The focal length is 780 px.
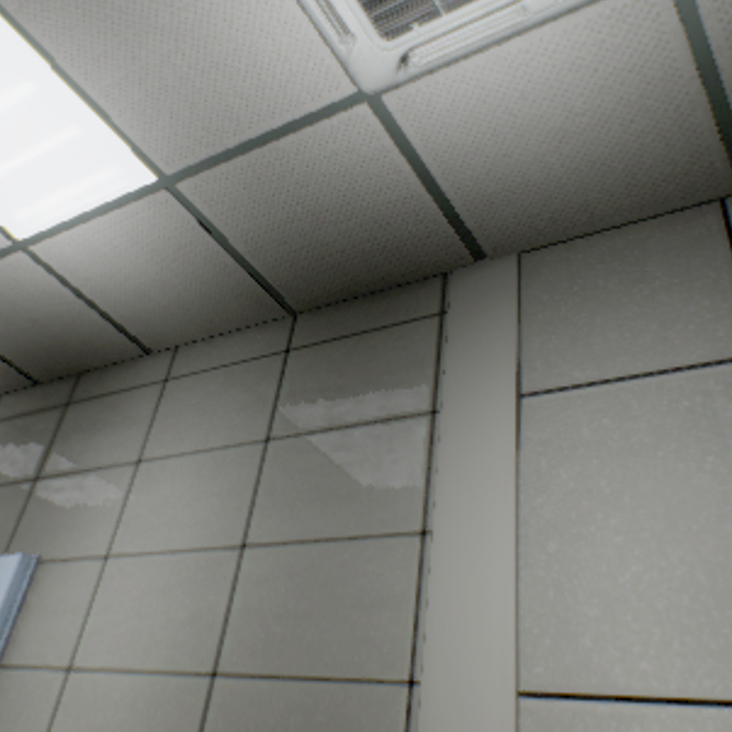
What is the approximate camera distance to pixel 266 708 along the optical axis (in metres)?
2.77

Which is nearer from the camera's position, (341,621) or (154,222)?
(341,621)

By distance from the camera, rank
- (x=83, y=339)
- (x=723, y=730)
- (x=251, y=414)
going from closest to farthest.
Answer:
(x=723, y=730) < (x=251, y=414) < (x=83, y=339)

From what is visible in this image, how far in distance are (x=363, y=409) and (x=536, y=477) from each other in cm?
82

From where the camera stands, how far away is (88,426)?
4.27m

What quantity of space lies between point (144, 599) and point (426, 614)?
1.34 m

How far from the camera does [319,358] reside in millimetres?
3601

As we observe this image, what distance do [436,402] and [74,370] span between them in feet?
8.32

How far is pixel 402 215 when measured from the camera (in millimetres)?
3190

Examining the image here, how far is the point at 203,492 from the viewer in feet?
11.5

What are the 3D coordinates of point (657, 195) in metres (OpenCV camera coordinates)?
(1.06, -0.65, 2.97)

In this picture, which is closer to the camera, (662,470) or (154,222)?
(662,470)

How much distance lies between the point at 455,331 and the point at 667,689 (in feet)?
4.81

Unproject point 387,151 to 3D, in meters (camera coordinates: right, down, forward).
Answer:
(0.07, -0.83, 2.92)

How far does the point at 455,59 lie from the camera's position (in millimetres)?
2541

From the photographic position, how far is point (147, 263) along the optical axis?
3.66 m

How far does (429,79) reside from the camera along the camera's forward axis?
2.63 meters

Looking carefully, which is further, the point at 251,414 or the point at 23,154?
the point at 251,414

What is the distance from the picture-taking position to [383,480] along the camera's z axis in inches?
120

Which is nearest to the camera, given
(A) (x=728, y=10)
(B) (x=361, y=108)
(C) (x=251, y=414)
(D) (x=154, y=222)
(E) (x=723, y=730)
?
(E) (x=723, y=730)

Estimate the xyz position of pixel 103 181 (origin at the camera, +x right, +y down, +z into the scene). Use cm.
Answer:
(-115, -81, 321)

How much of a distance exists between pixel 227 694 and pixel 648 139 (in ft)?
8.05

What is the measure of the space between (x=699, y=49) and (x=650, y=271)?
800 millimetres
